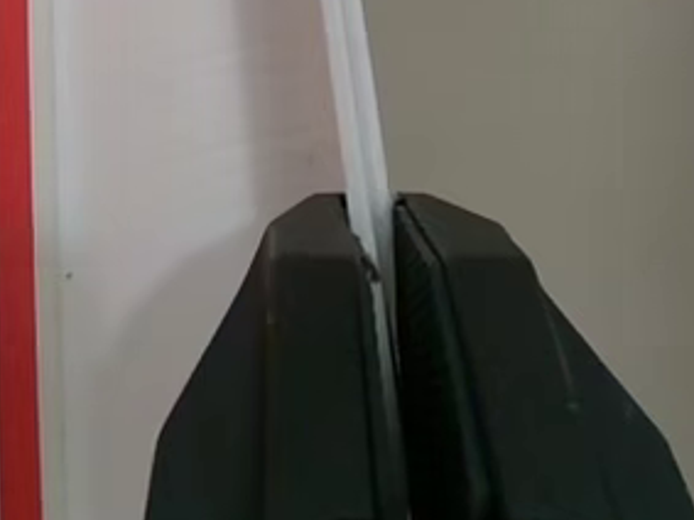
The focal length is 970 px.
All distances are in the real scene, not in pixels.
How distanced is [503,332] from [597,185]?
0.222ft

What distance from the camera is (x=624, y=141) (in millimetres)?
136

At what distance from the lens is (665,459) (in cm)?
6.8

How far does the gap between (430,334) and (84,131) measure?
69 mm

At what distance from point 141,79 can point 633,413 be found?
0.270 feet

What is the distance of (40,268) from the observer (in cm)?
11.8

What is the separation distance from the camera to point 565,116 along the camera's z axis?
0.137 metres

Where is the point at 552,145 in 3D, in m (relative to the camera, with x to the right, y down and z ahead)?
(0.028, -0.016, 0.135)

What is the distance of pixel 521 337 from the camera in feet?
0.235

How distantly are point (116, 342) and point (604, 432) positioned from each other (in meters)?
0.065

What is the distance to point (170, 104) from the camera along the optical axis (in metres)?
0.126

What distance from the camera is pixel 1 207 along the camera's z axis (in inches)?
4.69

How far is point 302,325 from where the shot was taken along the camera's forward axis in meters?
0.071

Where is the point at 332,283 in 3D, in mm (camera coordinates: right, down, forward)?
(-1, 2, 76)

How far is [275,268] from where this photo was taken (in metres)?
0.077

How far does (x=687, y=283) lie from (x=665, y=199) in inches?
0.47

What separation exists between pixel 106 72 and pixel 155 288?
0.032m

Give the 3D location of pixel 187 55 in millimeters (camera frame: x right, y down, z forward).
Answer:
(-22, -28, 128)
